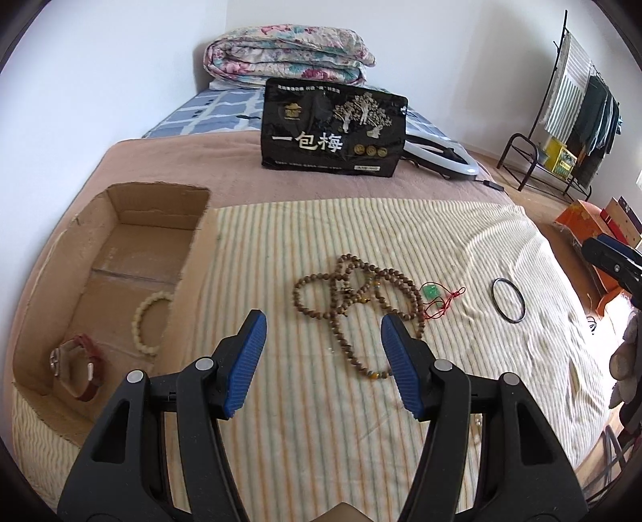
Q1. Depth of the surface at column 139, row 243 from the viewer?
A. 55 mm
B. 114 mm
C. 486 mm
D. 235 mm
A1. D. 235 mm

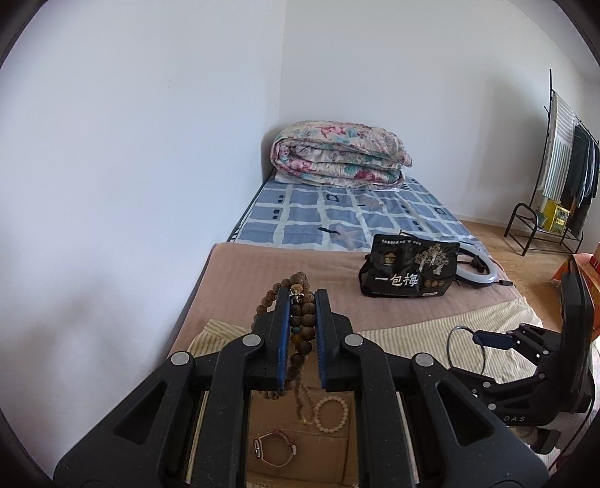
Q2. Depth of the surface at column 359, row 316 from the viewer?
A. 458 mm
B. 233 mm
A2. A. 458 mm

